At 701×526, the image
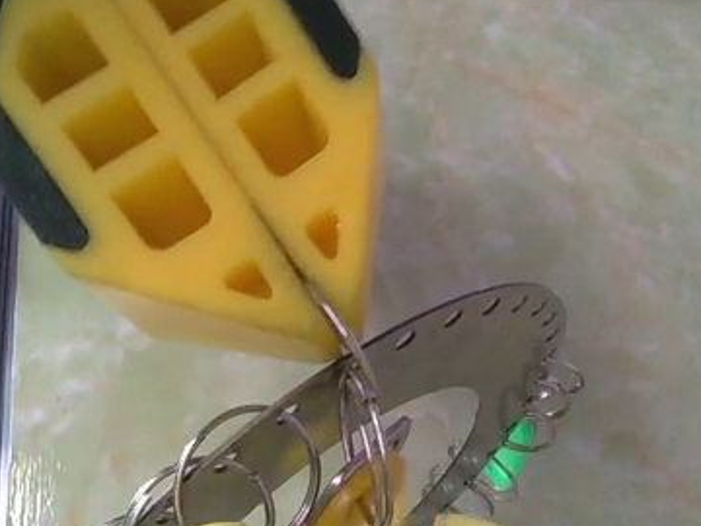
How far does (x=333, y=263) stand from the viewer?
103 millimetres

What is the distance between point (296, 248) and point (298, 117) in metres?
0.019

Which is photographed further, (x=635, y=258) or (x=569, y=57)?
(x=569, y=57)

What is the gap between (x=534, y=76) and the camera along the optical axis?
0.436 meters

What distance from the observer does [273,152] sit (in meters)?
0.108

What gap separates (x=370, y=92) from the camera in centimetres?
10.5

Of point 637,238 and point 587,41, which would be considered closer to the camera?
point 637,238

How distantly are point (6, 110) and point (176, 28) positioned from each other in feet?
0.085

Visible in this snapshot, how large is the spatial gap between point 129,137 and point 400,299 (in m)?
0.250

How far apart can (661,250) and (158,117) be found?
1.054ft

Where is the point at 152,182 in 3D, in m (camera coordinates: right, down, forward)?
(-0.026, -0.011, 0.100)

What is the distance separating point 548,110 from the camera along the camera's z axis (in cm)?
42.0

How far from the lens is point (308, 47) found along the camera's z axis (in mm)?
103

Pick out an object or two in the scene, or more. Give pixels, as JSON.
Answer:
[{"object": "green-headed key", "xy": [507, 462]}, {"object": "keyring", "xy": [470, 345]}]

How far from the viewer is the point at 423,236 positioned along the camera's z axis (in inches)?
14.38

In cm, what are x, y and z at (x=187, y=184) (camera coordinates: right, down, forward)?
(-2.2, -1.1, 10.2)

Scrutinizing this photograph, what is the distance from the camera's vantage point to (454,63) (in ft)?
1.441
